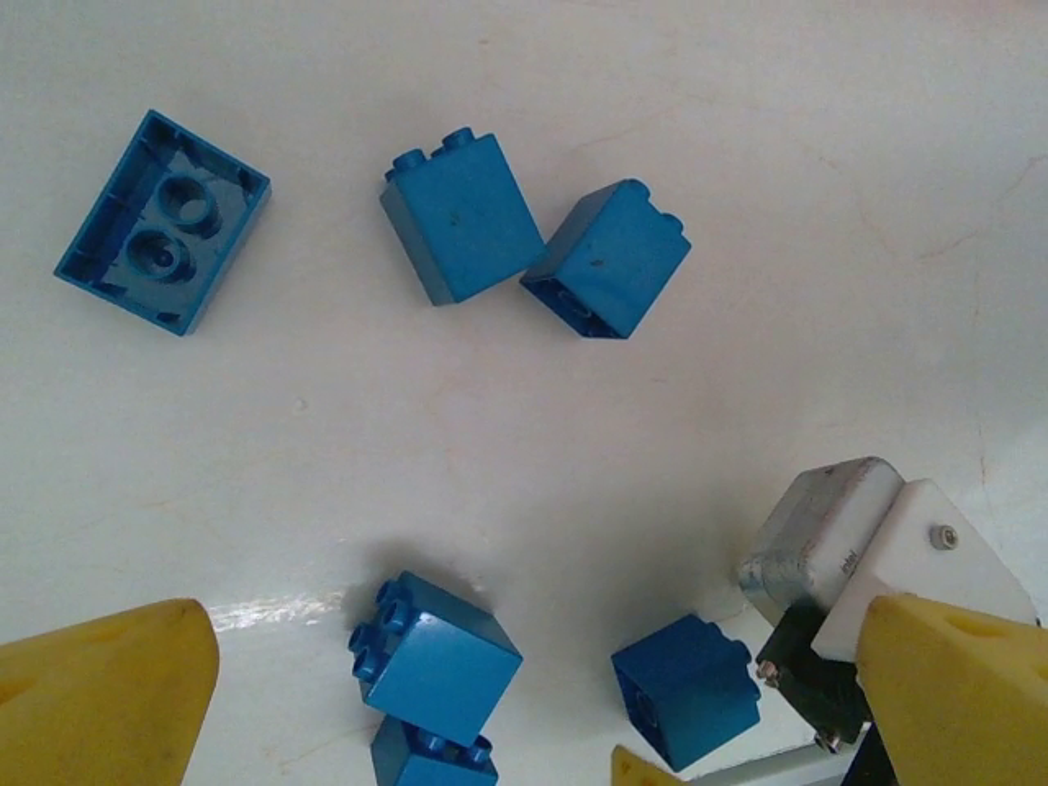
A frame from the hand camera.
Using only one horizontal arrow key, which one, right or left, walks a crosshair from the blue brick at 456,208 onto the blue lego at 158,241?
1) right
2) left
2) left
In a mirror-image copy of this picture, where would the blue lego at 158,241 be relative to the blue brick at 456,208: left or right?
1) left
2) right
2) right
